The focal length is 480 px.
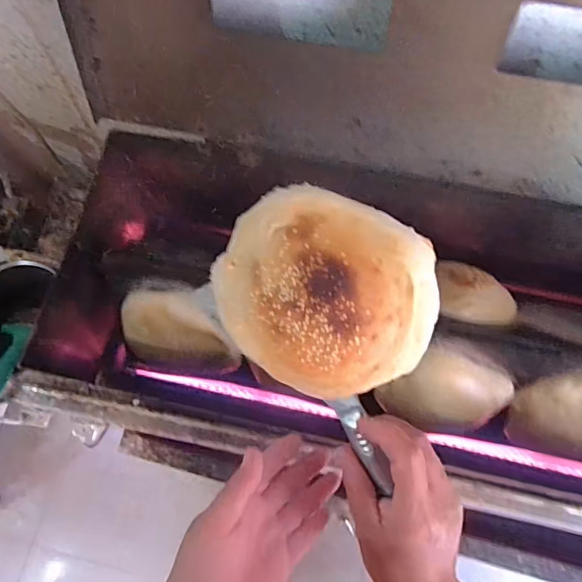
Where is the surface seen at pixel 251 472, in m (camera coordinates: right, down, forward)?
(-0.027, 0.126, 0.335)

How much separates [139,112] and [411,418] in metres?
0.440

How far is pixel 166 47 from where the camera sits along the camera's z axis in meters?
0.452

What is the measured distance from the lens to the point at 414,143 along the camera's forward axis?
0.468m

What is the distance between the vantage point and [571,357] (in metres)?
0.466

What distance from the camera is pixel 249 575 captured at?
32.4 cm

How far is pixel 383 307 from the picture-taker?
0.291 meters

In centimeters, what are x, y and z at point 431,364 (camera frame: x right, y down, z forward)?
(14.4, 7.5, 49.4)

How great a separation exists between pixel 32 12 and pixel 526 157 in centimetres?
56.9

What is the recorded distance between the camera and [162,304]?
0.510 m

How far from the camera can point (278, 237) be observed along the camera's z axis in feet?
0.988

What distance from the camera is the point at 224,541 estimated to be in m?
0.311

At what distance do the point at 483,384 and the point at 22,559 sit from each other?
1.233 meters

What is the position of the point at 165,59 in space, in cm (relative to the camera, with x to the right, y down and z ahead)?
(-12.4, -22.8, 46.2)

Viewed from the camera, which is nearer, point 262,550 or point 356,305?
point 356,305

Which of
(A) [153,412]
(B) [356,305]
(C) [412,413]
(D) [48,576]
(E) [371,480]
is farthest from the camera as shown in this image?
(D) [48,576]

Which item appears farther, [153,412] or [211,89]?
[153,412]

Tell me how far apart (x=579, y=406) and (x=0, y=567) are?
4.566 feet

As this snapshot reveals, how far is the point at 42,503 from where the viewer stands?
1211mm

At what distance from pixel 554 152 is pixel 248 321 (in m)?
0.336

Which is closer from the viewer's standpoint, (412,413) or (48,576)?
(412,413)

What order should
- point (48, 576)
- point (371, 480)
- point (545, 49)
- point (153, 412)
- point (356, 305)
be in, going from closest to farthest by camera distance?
1. point (356, 305)
2. point (371, 480)
3. point (545, 49)
4. point (153, 412)
5. point (48, 576)

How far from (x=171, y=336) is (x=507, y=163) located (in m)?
0.391
